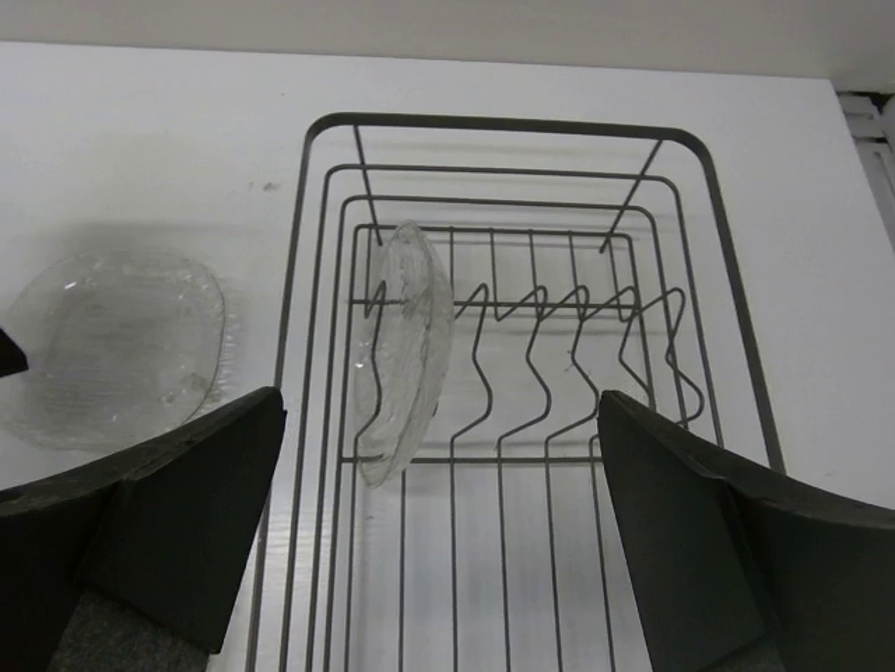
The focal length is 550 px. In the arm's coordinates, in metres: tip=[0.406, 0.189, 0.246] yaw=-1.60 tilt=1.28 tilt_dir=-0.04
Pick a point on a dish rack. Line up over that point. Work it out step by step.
Dish rack: at (576, 234)
Where the gripper would land: (438, 499)
Gap right in the picture ≈ 0.105 m
Gap up in the picture ≈ 0.202 m
Picture right, in the arm's axes = (cos(yaw), sin(yaw)) = (cos(-1.60), sin(-1.60)) = (-0.029, -1.000)
Picture up, in the arm's axes = (-sin(yaw), cos(yaw)) = (1.000, -0.029)
Move = gap right × picture right + gap up × picture up = 0.105 × (-0.029, -1.000) + 0.202 × (1.000, -0.029) = (0.199, -0.111) m
Goal = tip + move = (0.406, 0.189) + (0.199, -0.111) = (0.605, 0.078) m
Length of the move = √(0.199² + (-0.111)²) = 0.228 m
Lined up before the move (within 0.02 m)? 0.228 ≥ 0.02, so no
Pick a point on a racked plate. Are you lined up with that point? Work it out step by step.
Racked plate: at (383, 363)
Where the gripper would land: (438, 499)
Gap right in the picture ≈ -0.040 m
Gap up in the picture ≈ 0.091 m
Picture right, in the arm's axes = (cos(yaw), sin(yaw)) = (cos(-1.60), sin(-1.60)) = (-0.029, -1.000)
Picture up, in the arm's axes = (-sin(yaw), cos(yaw)) = (1.000, -0.029)
Move = gap right × picture right + gap up × picture up = -0.040 × (-0.029, -1.000) + 0.091 × (1.000, -0.029) = (0.092, 0.037) m
Goal = tip + move = (0.406, 0.189) + (0.092, 0.037) = (0.498, 0.226) m
Length of the move = √(0.092² + 0.037²) = 0.099 m
Lined up (within 0.02 m)? 0.099 ≥ 0.02, so no
